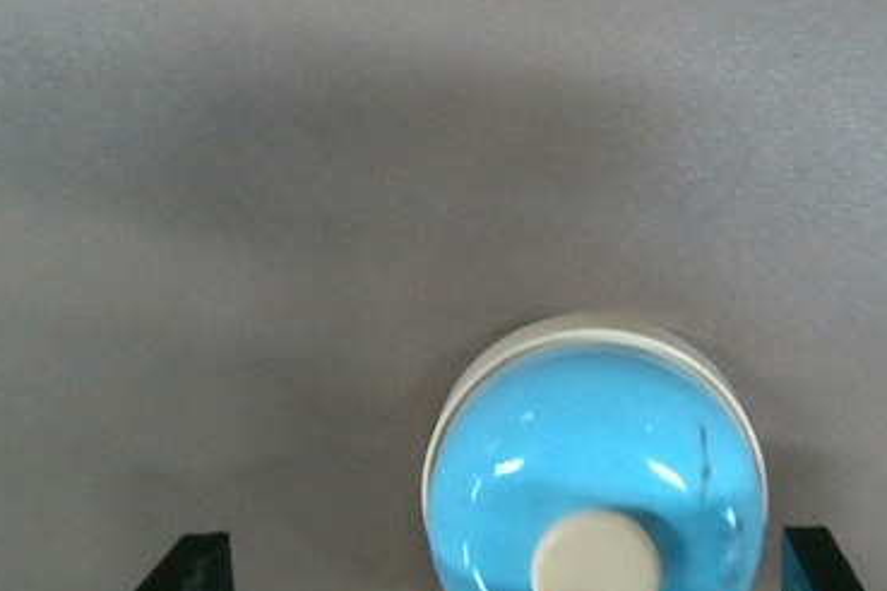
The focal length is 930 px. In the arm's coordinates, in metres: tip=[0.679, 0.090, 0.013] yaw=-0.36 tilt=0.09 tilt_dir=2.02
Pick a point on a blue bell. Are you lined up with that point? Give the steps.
Blue bell: pixel (592, 498)
Spot straight below the gripper: (506, 546)
Error right in the picture ≈ 0.016 m
Error up in the picture ≈ 0.015 m
Picture right, in the arm's axes = (cos(yaw), sin(yaw)) = (cos(-0.36), sin(-0.36)) = (0.936, -0.352)
Picture up, in the arm's axes = (-sin(yaw), cos(yaw)) = (0.352, 0.936)
Move = error right × picture right + error up × picture up = 0.016 × (0.936, -0.352) + 0.015 × (0.352, 0.936) = (0.020, 0.008) m
Goal = tip + move = (0.679, 0.090) + (0.020, 0.008) = (0.699, 0.098) m
Length of the move = √(0.020² + 0.008²) = 0.022 m
Lined up (within 0.02 m)? 0.022 ≥ 0.02, so no
